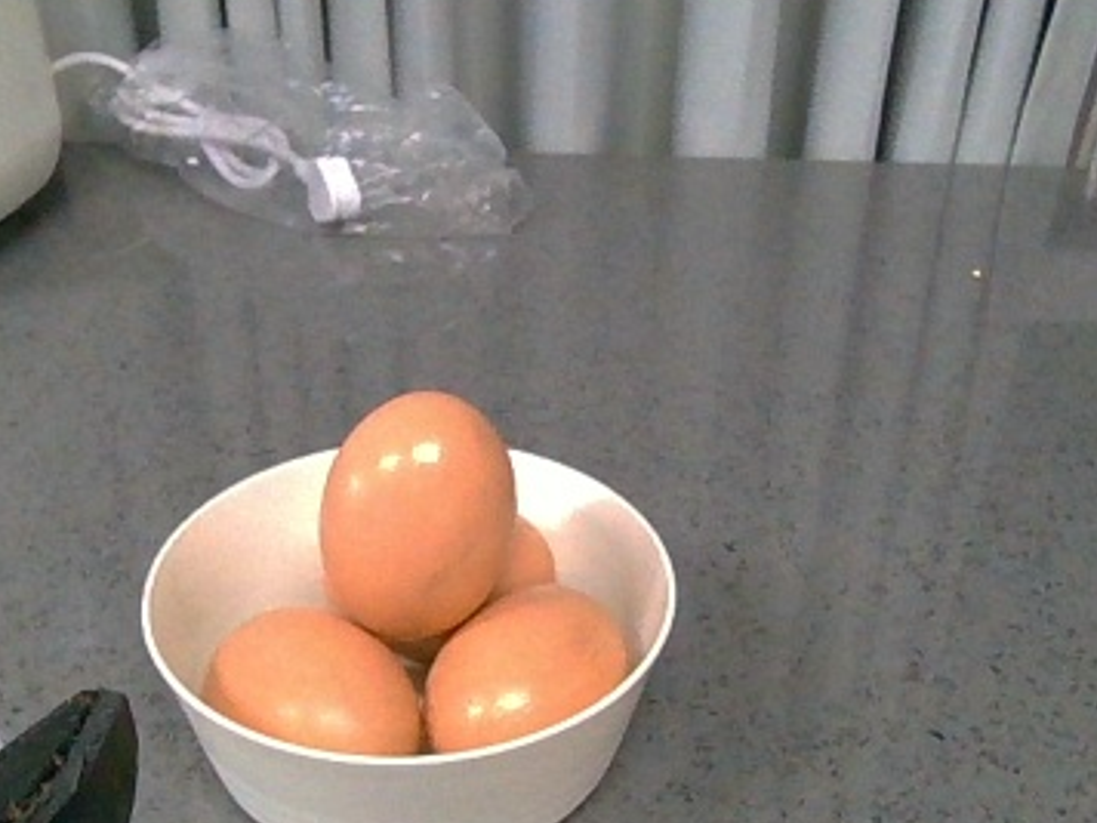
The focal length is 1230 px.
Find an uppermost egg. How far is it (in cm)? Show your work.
Pixel: (420, 500)
Edge pixels: (419, 393), (419, 636)
Size in pixels = 636 - 393 = 243 px
Actual size ≈ 5.4 cm
Distance = focal length · actual size / size in pixels = 1230 · 5.4 / 243 = 27.3 cm
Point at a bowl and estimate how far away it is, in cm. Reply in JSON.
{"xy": [241, 556], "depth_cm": 30.1}
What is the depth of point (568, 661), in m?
0.26
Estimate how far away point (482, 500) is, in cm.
26.8
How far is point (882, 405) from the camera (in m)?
0.46
